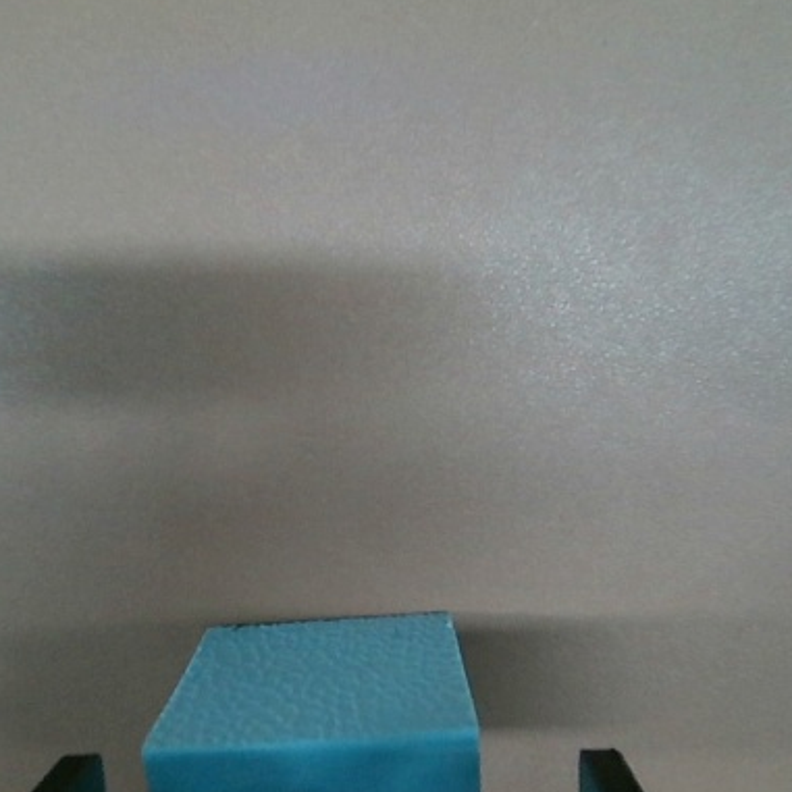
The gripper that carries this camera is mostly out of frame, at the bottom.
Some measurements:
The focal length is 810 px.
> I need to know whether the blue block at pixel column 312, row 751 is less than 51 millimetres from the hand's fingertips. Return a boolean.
true
